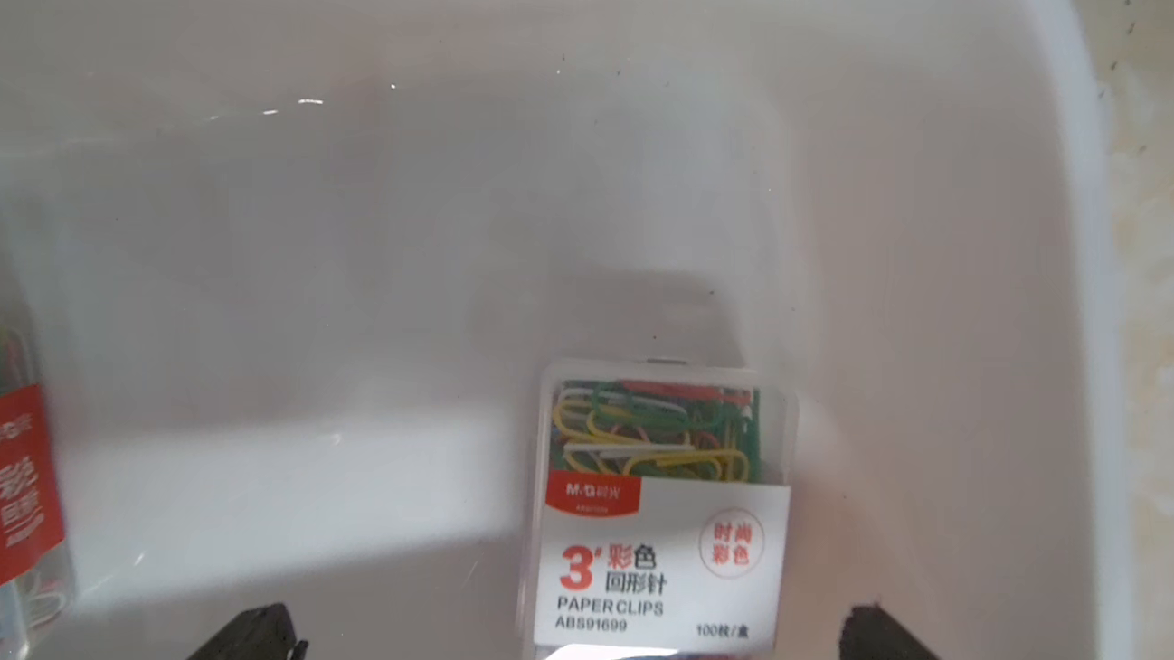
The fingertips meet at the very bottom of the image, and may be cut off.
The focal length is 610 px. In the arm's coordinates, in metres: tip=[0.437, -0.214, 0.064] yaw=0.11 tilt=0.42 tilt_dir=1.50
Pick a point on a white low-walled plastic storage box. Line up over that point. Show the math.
White low-walled plastic storage box: at (381, 93)
Where the gripper would land: (544, 585)
Error right in the image ≈ -0.032 m
Error up in the image ≈ 0.090 m
Image right, in the arm's axes = (cos(yaw), sin(yaw)) = (cos(0.11), sin(0.11)) = (0.994, 0.110)
Image up, in the arm's axes = (-sin(yaw), cos(yaw)) = (-0.110, 0.994)
Move = error right * image right + error up * image up = -0.032 * (0.994, 0.110) + 0.090 * (-0.110, 0.994) = (-0.042, 0.086) m
New position = tip + move = (0.437, -0.214) + (-0.042, 0.086) = (0.395, -0.128) m
Distance to move = sqrt((-0.042)^2 + 0.086^2) = 0.096 m
Lined up already (within 0.02 m)? 0.096 >= 0.02, so no
